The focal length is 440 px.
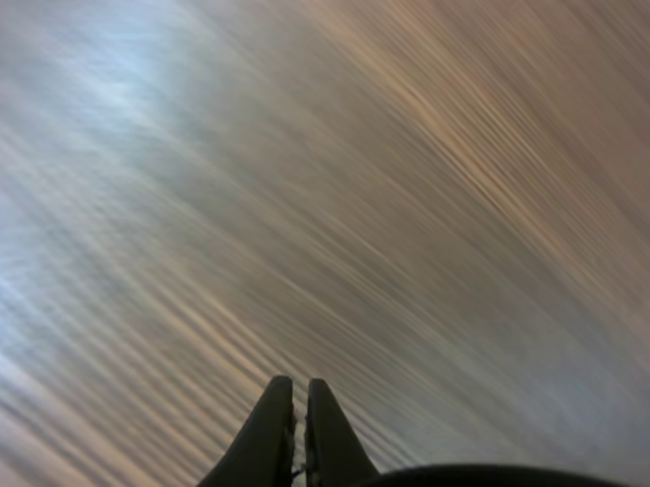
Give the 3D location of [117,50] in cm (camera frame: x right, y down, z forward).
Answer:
(-8.8, -8.2, 18.1)

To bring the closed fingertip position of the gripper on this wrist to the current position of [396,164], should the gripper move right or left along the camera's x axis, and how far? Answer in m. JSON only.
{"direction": "right", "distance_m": 0.039}

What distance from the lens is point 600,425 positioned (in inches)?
9.86

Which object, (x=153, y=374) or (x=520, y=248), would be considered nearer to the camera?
(x=153, y=374)

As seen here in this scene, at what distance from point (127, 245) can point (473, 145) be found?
17.0 cm

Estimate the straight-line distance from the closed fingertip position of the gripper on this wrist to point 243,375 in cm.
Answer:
11.6

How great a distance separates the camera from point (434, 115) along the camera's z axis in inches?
8.45

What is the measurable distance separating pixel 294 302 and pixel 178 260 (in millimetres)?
56

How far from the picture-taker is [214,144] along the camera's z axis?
193 millimetres

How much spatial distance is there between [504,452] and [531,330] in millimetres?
67

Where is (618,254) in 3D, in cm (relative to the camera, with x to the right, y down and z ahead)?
(15.9, 0.6, 24.4)

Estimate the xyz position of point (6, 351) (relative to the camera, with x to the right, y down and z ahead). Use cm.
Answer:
(-13.7, 4.6, 18.0)

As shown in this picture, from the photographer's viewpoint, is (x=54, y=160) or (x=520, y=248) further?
(x=520, y=248)

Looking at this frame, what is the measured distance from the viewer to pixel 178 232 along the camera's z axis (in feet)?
0.630

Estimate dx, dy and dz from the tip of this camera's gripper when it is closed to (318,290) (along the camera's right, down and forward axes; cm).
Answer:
(0.3, -1.2, 11.3)

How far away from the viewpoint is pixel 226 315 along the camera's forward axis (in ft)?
0.655

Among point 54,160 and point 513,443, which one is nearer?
point 54,160

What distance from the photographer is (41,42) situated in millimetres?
174

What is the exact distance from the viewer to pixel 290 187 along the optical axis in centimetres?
20.2

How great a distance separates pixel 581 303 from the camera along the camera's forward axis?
24.1 cm

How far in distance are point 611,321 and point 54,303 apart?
0.281 metres

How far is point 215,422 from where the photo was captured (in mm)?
202

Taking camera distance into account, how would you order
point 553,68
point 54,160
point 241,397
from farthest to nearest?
point 553,68 > point 241,397 > point 54,160

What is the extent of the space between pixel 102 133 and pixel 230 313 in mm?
96

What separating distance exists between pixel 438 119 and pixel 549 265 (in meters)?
0.097

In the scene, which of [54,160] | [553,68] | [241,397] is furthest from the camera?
[553,68]

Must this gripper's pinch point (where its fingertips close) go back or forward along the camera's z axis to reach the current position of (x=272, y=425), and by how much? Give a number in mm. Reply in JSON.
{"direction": "back", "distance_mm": 25}
